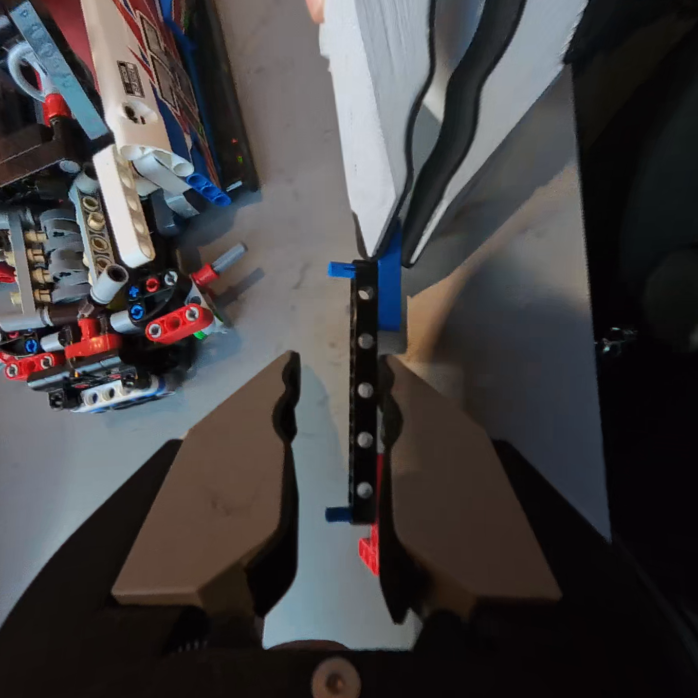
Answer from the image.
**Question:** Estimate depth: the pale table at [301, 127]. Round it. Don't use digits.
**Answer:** seven inches

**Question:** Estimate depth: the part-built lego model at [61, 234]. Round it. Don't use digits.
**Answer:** six inches

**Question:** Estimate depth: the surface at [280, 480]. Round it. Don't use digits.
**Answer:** three inches

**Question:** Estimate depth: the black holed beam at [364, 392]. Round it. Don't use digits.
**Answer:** five inches

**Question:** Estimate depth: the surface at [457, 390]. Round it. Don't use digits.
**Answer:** six inches

